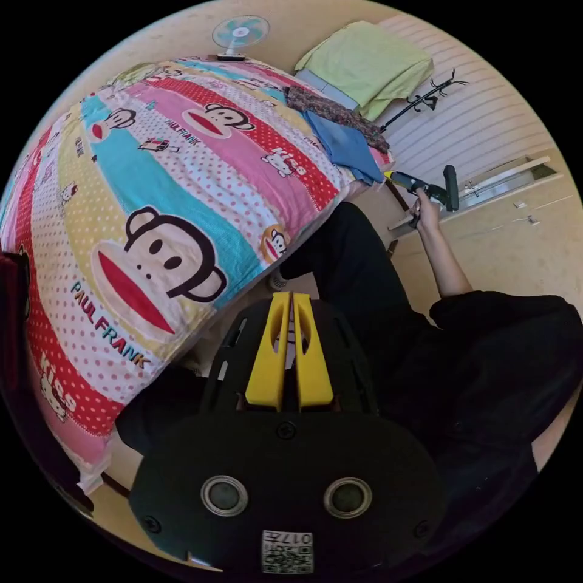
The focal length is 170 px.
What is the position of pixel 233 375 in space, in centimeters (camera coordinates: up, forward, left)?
(-3.4, 6.8, 2.7)

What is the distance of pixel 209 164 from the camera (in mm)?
235

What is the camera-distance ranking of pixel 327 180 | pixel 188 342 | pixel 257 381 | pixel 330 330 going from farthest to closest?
pixel 327 180 > pixel 188 342 > pixel 330 330 > pixel 257 381

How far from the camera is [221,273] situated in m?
0.23

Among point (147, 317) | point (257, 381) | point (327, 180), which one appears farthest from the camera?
point (327, 180)

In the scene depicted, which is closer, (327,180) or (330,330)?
(330,330)

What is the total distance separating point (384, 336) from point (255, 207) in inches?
13.19

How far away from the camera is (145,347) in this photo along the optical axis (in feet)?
0.55

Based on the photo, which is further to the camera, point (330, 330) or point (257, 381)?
point (330, 330)

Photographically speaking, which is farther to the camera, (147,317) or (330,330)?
(147,317)

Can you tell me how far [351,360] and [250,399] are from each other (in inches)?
1.90

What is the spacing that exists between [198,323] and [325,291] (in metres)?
0.31

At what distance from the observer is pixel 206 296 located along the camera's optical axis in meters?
0.22

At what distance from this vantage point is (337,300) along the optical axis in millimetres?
408

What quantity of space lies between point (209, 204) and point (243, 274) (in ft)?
0.41

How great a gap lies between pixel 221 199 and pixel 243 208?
40mm

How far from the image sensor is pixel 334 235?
0.42 metres

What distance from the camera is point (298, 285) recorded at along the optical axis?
3.192 ft

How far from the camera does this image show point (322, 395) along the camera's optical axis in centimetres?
6.2

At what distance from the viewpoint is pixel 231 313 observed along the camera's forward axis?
771 millimetres

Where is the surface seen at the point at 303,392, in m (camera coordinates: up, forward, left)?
(-0.038, 0.063, -0.003)

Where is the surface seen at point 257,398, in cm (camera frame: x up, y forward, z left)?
(-4.0, 6.0, 1.5)

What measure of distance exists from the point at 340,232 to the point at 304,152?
0.758 ft
